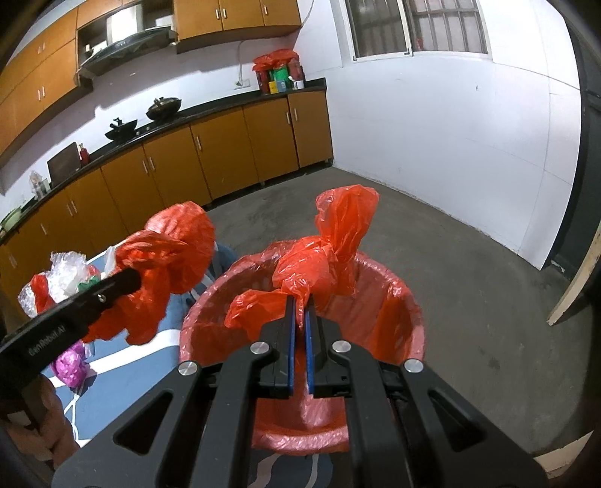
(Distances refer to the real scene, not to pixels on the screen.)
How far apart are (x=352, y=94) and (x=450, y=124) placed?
2.701ft

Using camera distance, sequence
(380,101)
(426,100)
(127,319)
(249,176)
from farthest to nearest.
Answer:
(249,176)
(380,101)
(426,100)
(127,319)

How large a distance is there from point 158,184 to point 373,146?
160.5 cm

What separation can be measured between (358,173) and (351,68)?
0.878 metres

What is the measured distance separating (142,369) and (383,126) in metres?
1.686

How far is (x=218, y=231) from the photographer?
1459mm

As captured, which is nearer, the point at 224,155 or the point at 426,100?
the point at 426,100

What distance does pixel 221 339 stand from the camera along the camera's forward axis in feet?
0.918

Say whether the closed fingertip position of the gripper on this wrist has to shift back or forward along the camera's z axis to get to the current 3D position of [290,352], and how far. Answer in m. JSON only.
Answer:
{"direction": "back", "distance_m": 0.050}

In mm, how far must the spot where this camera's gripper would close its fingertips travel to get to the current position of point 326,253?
36

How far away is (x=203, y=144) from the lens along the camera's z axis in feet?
4.801

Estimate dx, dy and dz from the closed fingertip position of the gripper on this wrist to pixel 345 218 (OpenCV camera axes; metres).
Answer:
(0.027, -0.052, 0.016)

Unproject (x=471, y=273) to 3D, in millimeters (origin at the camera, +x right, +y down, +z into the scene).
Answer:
(760, 131, 823)

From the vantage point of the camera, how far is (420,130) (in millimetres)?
1128

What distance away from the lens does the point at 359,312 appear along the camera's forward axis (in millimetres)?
344

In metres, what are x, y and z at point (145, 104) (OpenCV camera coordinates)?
(-1.390, -1.244, 1.428)

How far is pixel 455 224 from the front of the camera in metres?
1.119

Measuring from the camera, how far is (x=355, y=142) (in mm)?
1700

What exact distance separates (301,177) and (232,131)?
2.380 ft

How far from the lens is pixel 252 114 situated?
152.4 cm

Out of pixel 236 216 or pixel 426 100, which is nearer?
pixel 426 100

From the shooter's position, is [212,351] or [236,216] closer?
[212,351]

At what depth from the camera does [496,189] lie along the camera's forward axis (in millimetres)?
840

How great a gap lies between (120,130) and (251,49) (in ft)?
4.715

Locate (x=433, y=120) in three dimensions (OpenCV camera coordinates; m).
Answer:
(0.744, -0.695, 1.012)

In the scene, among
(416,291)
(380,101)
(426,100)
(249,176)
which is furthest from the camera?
(249,176)

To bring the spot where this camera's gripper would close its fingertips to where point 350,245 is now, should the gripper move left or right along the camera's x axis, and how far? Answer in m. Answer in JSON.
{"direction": "right", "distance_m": 0.031}
